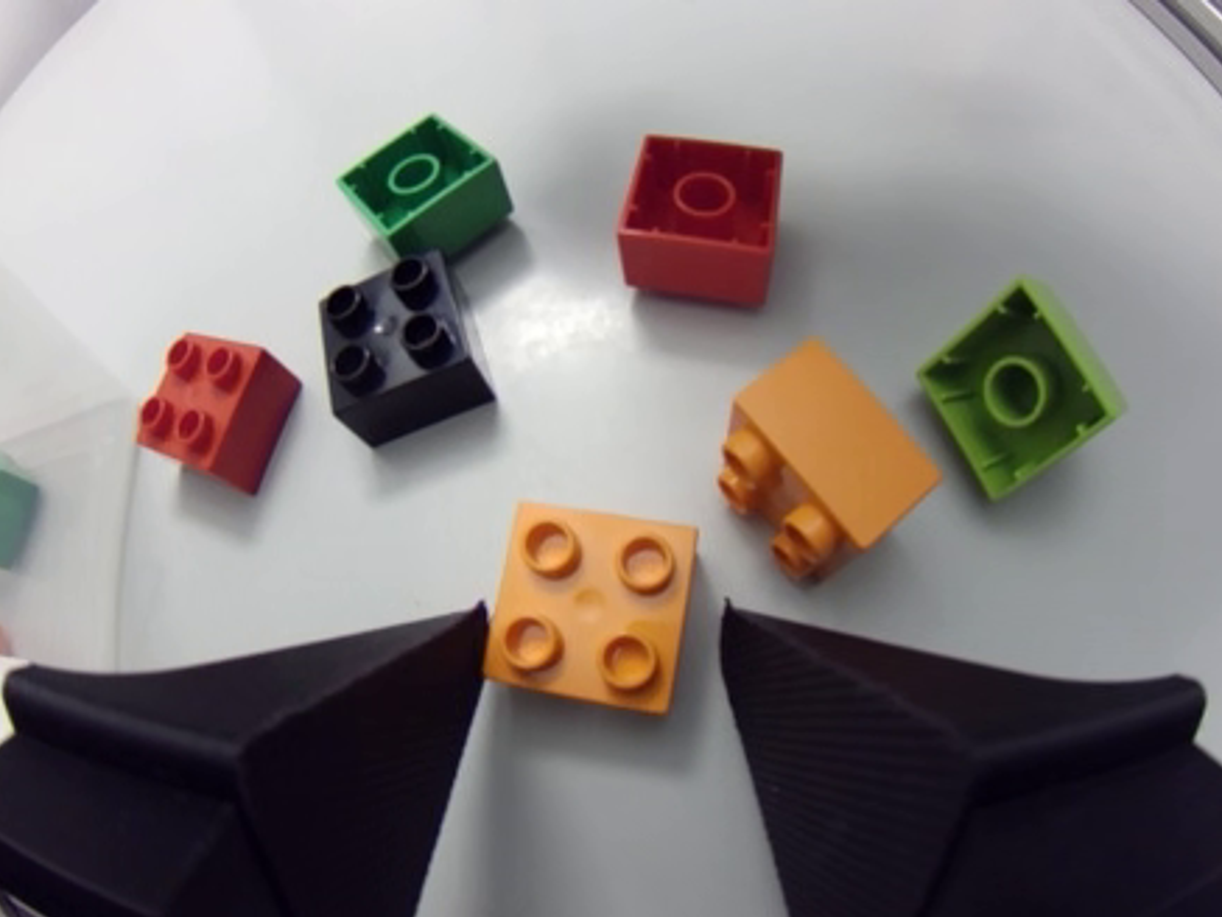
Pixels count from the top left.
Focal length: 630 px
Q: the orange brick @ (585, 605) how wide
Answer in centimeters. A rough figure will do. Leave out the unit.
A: 3
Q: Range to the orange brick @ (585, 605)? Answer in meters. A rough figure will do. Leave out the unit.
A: 0.10
